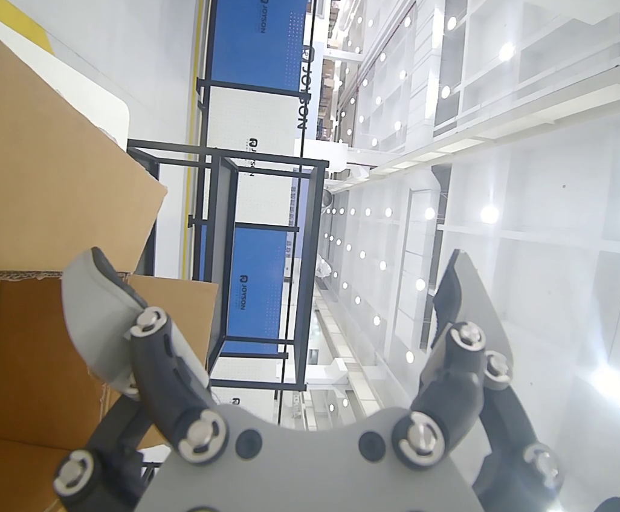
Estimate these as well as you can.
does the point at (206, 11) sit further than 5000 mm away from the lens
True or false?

False

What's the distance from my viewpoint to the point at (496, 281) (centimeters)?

~419.7 cm

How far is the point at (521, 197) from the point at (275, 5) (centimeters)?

~392.8 cm

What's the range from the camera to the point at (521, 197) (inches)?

~154.8 in

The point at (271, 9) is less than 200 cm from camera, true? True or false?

False

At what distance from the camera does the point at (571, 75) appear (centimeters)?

~318.3 cm

